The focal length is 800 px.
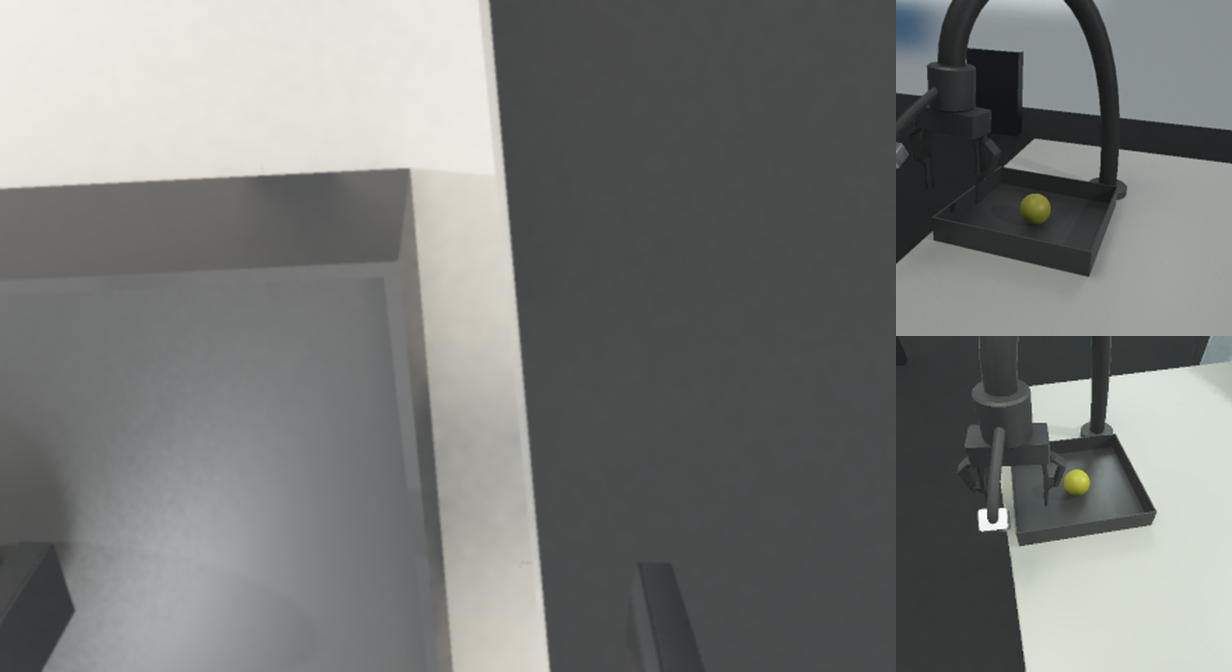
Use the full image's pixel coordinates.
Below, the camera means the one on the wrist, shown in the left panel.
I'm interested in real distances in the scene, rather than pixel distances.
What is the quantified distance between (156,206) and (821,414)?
47.21 inches

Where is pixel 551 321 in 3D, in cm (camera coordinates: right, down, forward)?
(14.1, -2.0, 109.7)

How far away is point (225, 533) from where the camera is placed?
8.45 inches

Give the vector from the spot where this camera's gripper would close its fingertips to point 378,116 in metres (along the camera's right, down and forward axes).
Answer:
(0.003, -0.086, 0.025)

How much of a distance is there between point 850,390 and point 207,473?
1151 mm

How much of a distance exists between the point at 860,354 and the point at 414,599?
1.07 metres

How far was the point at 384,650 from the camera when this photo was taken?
0.785ft

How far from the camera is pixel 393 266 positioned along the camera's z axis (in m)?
0.13

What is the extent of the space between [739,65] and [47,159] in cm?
90.5

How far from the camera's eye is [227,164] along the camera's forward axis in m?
0.17

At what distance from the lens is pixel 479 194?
0.552 feet

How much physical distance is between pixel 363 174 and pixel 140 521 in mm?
114

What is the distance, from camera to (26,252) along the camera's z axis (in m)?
0.14

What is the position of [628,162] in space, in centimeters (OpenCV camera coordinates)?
(22.1, -21.2, 98.0)

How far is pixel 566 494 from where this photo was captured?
1259mm

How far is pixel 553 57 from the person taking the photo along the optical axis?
36.09 inches

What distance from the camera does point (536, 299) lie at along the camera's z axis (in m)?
1.08

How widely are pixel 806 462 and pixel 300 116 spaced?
1.24 metres

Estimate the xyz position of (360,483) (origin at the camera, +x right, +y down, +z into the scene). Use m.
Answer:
(-0.022, 0.038, 0.206)
